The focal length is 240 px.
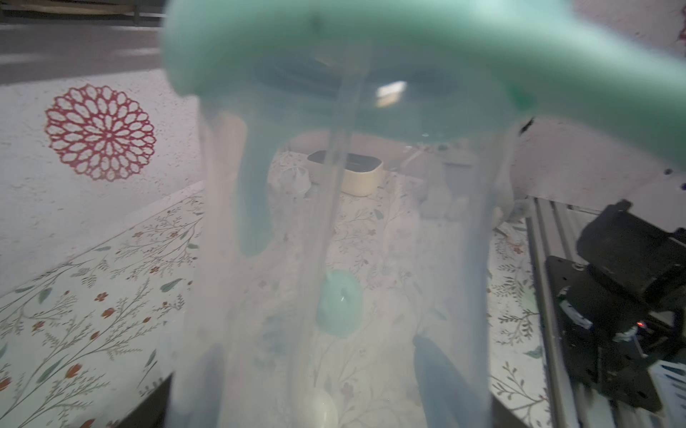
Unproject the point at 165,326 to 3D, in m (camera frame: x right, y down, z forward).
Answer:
(-0.219, 0.148, 0.328)

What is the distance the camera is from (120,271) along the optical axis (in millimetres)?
410

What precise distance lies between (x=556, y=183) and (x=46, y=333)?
935mm

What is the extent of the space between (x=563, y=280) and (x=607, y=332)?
80mm

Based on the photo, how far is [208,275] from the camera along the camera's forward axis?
399mm

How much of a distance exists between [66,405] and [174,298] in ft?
0.46

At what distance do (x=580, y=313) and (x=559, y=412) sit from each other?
13.2cm

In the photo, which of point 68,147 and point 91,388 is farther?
point 68,147

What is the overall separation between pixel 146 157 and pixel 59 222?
0.19 meters

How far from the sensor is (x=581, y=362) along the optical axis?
271 mm

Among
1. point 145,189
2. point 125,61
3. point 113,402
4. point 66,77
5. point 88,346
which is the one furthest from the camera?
point 145,189

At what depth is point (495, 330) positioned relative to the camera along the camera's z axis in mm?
312

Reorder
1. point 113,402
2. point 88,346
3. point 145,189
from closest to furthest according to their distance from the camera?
point 113,402 < point 88,346 < point 145,189

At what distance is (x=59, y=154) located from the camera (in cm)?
42.1

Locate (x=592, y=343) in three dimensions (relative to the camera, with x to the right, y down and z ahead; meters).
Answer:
(0.321, 0.149, 0.289)

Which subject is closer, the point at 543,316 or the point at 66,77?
the point at 543,316

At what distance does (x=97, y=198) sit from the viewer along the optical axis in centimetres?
47.9

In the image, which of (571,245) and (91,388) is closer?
(91,388)

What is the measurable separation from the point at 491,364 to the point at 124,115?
0.73 m

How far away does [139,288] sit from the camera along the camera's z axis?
0.38 m

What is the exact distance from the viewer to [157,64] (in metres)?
0.51

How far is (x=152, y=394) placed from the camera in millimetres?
69

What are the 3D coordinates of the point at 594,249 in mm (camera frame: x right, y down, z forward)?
(318, 42, 283)
